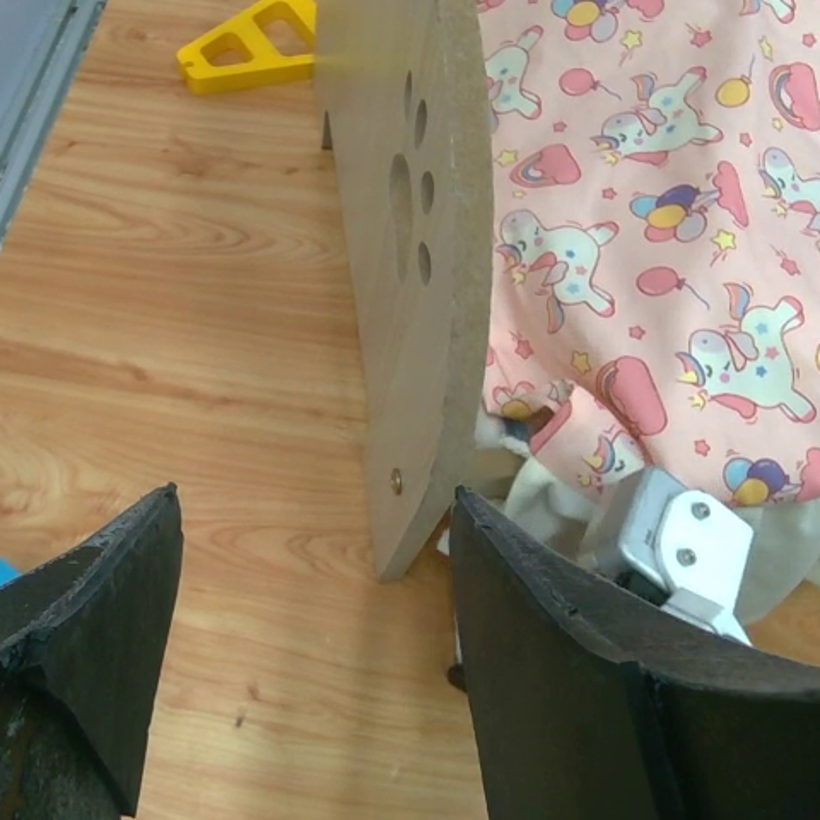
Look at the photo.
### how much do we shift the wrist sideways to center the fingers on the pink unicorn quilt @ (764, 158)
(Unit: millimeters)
Just about 196 millimeters to the right.

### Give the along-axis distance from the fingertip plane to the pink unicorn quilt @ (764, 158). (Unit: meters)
0.212 meters more.

